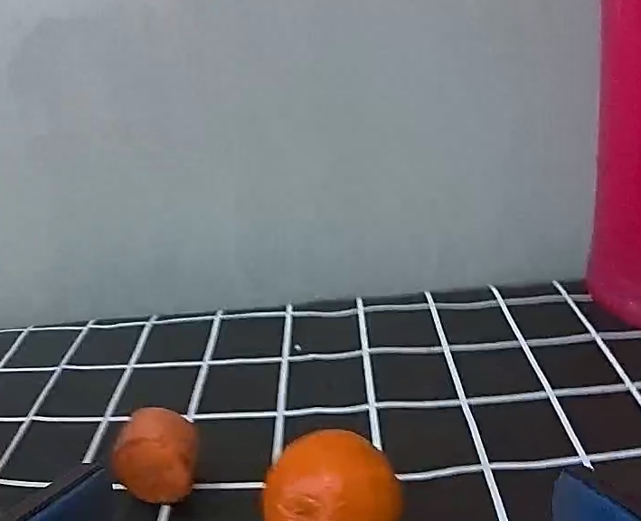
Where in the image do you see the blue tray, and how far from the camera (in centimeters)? Can't see any blue tray.
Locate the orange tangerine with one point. (333, 499)
